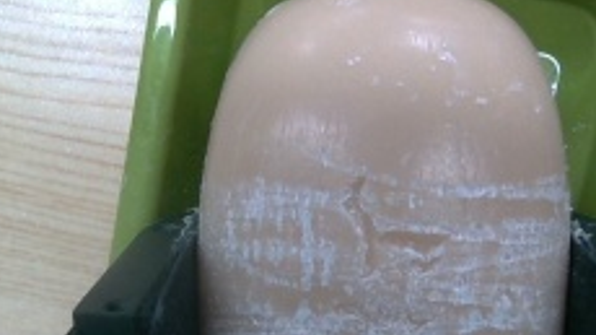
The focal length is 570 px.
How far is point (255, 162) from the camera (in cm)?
7.3
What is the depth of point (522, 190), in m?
0.074
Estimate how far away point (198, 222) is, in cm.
8.6
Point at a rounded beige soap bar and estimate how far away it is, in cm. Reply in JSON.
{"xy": [384, 214], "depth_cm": 7.1}
